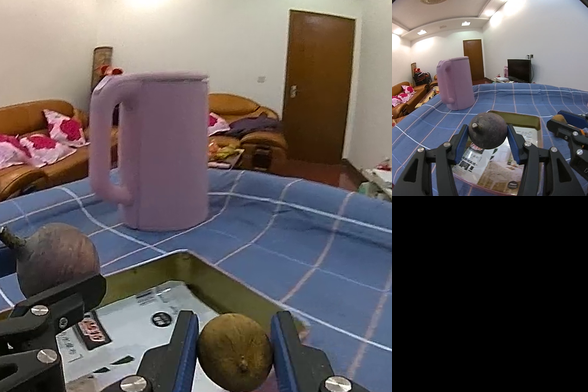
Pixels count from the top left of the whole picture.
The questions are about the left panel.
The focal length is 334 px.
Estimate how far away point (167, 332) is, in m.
0.27
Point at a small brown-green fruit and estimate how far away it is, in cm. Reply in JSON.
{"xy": [236, 352], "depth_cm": 10.4}
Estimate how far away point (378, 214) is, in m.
0.40
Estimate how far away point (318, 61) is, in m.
3.76
